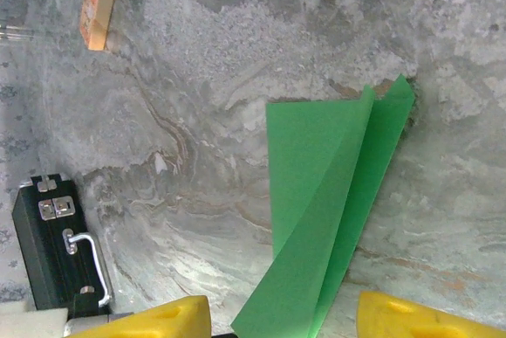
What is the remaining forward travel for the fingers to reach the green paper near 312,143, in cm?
I'd say 8.8 centimetres.
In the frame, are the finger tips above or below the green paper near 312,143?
In the frame, the finger tips are below the green paper near 312,143.
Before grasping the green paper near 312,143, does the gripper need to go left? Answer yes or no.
no
